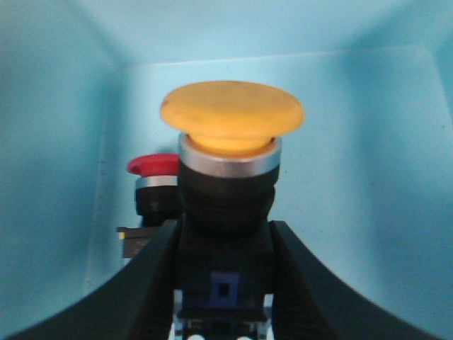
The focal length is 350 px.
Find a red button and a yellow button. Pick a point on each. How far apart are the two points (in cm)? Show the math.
Red button: pixel (152, 181), depth ~ 18.2 cm
Yellow button: pixel (231, 124), depth ~ 8.1 cm
Offset in the image plane ~ 4.3 cm
Depth offset = 18.2 - 8.1 = 10.1 cm
Total distance = sqrt(offset in the image plane**2 + depth offset**2) = sqrt(4.3**2 + 10.1**2) = 11.0 cm
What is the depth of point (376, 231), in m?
0.20
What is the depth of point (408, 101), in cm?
22.3
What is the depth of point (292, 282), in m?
0.09
